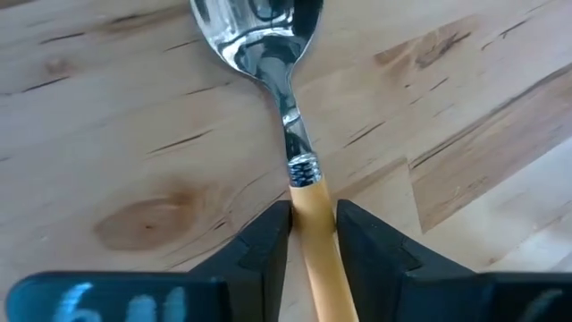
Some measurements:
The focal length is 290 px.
### What is the depth value of the spoon @ [269, 54]?
a) 32.4 cm b) 12.8 cm c) 8.1 cm d) 20.4 cm
c)

### Which object lies further away from the lens, the spot at [40, 242] or the spot at [506, 21]?
a) the spot at [40, 242] b) the spot at [506, 21]
b)

### depth of the spot at [381, 234]
a) 7.7 cm b) 13.5 cm
a)

### Need depth of the spot at [79, 65] from the camera.
a) 3.6 cm b) 6.6 cm
b)

